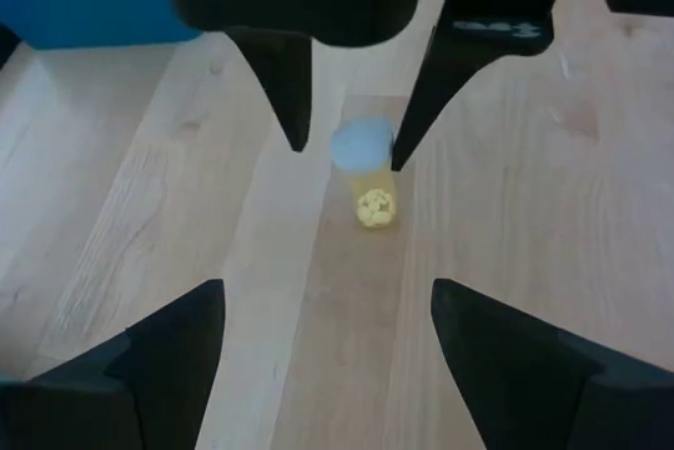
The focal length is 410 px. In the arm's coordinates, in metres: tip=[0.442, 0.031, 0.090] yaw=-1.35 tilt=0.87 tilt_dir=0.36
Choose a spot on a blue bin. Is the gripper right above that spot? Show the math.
Blue bin: at (56, 24)
Spot straight below the gripper: (348, 364)
Offset right in the picture: about -0.206 m
Offset up in the picture: about 0.252 m
Picture right, in the arm's axes = (cos(yaw), sin(yaw)) = (cos(-1.35), sin(-1.35)) = (0.219, -0.976)
Picture up, in the arm's axes = (-sin(yaw), cos(yaw)) = (0.976, 0.219)
Move = offset right * picture right + offset up * picture up = -0.206 * (0.219, -0.976) + 0.252 * (0.976, 0.219) = (0.201, 0.256) m
Goal = tip + move = (0.442, 0.031) + (0.201, 0.256) = (0.643, 0.287) m
Distance to move = sqrt(0.201^2 + 0.256^2) = 0.325 m
Lined up (within 0.02 m)? 0.325 >= 0.02, so no
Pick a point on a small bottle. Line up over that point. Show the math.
Small bottle: at (361, 144)
Spot straight below the gripper: (348, 364)
Offset right in the picture: about 0.013 m
Offset up in the picture: about 0.074 m
Picture right, in the arm's axes = (cos(yaw), sin(yaw)) = (cos(-1.35), sin(-1.35)) = (0.219, -0.976)
Picture up, in the arm's axes = (-sin(yaw), cos(yaw)) = (0.976, 0.219)
Move = offset right * picture right + offset up * picture up = 0.013 * (0.219, -0.976) + 0.074 * (0.976, 0.219) = (0.075, 0.004) m
Goal = tip + move = (0.442, 0.031) + (0.075, 0.004) = (0.517, 0.035) m
Distance to move = sqrt(0.075^2 + 0.004^2) = 0.075 m
Lined up before moving (within 0.02 m)? 0.075 >= 0.02, so no
